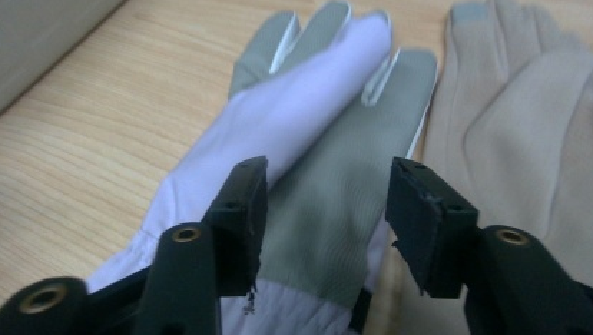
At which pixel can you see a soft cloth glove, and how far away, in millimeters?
(310, 132), 130 millimeters

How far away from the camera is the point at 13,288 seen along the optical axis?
151mm

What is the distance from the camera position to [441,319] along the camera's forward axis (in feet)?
0.338

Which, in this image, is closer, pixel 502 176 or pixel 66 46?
pixel 502 176

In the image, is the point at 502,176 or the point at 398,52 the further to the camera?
the point at 398,52

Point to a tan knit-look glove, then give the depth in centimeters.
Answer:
(523, 105), 15.0 centimeters

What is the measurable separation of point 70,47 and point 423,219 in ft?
0.952

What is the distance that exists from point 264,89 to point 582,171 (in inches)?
5.74

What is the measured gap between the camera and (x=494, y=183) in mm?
140

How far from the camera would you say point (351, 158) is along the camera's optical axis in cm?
12.2

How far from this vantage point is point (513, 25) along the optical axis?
7.26 inches

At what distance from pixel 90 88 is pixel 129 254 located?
6.89 inches

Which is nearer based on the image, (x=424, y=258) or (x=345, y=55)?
(x=424, y=258)

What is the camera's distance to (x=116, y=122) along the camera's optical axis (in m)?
0.202

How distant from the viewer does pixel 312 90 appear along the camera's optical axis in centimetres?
12.9

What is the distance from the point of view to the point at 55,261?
156mm

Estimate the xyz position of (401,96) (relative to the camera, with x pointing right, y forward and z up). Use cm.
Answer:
(5.4, 16.1, 3.7)

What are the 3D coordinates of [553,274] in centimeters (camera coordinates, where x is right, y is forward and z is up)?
(4.6, 5.5, -1.9)

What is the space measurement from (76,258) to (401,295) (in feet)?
0.517
